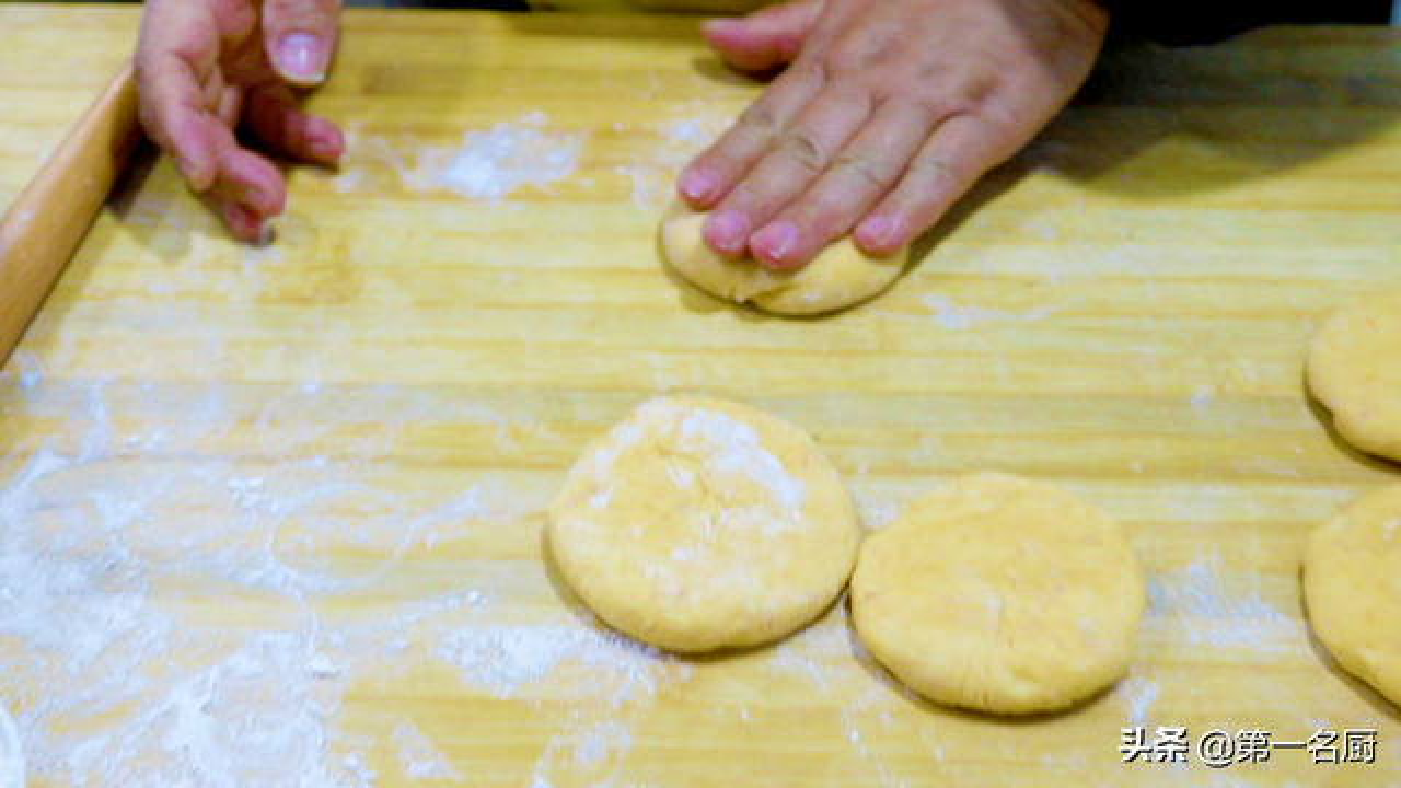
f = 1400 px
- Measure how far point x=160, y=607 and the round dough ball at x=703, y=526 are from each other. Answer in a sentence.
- distance from point x=160, y=607 to the round dough ball at x=703, y=526 is roughly 0.17 m
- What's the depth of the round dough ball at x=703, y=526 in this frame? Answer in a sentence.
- Along the camera's viewing axis, the round dough ball at x=703, y=526 is 0.43 m out.
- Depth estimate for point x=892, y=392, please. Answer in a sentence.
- The distance from the camera to point x=892, y=392 is 0.48 m.
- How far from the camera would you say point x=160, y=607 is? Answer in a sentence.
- Relative to the camera, point x=160, y=607 sits at a depth of 0.43 m.
